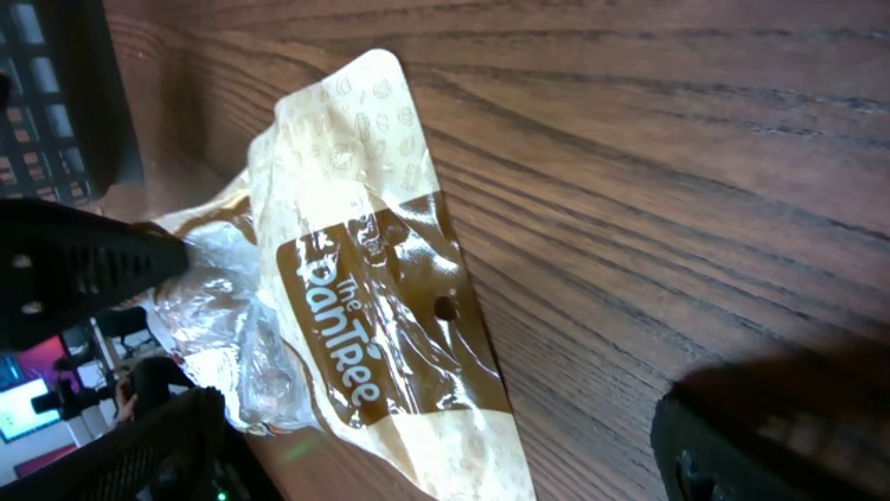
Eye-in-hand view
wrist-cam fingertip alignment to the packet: left: 0.04 m, then up: 0.00 m
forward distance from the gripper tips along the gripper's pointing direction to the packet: 0.06 m
